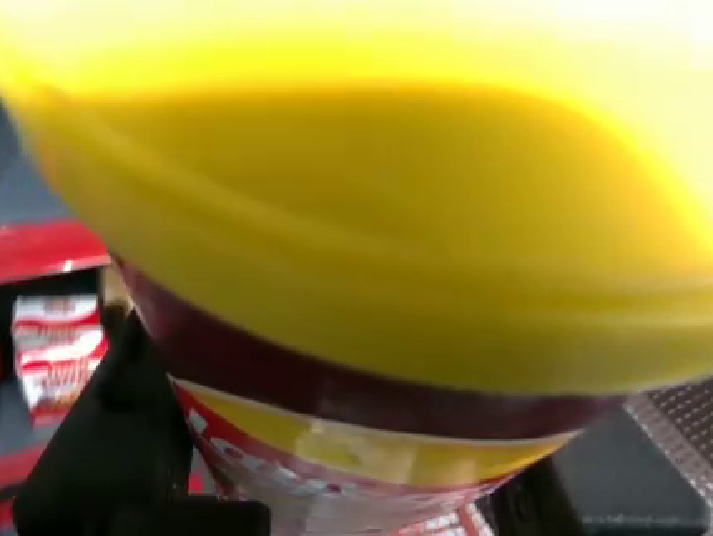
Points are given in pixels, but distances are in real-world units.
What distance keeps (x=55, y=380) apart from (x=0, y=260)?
0.924ft

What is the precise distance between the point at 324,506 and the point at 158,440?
0.026m

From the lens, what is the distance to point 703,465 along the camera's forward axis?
669 mm

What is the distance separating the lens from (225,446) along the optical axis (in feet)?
0.236

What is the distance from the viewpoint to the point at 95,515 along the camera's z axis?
0.066 metres

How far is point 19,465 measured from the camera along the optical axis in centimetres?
61.1

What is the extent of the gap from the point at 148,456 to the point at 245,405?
0.025 meters

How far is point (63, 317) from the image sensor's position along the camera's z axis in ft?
1.956

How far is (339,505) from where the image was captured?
7.7 centimetres

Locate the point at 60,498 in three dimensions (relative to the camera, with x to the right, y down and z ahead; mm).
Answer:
(-38, 30, 66)

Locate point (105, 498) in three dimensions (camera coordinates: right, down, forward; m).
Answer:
(-0.033, 0.030, 0.068)

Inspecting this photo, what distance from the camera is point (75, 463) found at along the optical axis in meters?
0.070

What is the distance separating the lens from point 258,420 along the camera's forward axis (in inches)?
2.36

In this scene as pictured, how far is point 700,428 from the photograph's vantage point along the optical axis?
665 millimetres

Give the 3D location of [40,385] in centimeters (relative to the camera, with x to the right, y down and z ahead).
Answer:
(-35.6, 13.3, 57.6)
